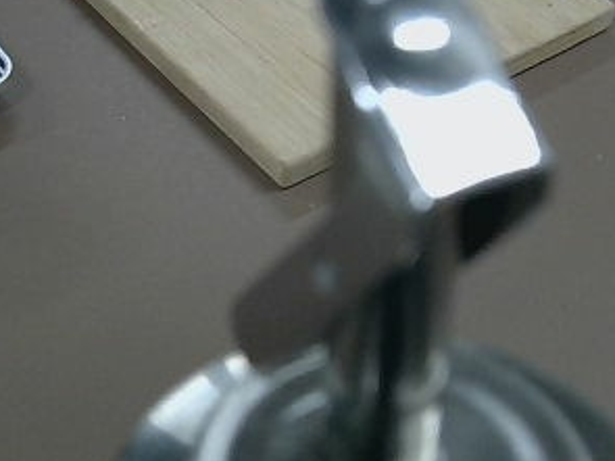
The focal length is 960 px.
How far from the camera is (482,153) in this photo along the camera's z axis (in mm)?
90

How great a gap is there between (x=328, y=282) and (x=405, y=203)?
0.022 m

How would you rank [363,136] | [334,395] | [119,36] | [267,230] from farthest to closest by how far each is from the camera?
1. [119,36]
2. [267,230]
3. [334,395]
4. [363,136]

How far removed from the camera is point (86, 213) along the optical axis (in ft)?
1.509

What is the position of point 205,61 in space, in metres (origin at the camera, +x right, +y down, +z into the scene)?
(-0.055, -0.092, 0.521)

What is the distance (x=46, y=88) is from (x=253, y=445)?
1.421 ft

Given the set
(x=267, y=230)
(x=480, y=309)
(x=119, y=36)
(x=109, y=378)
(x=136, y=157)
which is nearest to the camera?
(x=109, y=378)

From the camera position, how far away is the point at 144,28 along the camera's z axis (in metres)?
0.541

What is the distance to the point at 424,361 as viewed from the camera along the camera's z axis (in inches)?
4.25

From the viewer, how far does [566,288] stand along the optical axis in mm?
435

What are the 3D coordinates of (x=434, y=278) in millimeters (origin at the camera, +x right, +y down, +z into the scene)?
(13, 5, 97)

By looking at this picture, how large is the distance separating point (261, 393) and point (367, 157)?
53 mm

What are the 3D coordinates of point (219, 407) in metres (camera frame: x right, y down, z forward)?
(-0.013, 0.025, 0.137)

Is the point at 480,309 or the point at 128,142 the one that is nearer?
the point at 480,309

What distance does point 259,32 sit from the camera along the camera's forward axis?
54.0 centimetres

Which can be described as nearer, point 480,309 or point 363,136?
point 363,136

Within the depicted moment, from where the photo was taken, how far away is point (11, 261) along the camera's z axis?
437 millimetres

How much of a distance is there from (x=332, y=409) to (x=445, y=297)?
25mm

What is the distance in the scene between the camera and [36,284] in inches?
16.87

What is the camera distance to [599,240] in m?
0.456

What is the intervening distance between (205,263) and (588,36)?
273 mm

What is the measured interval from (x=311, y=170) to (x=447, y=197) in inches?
15.34
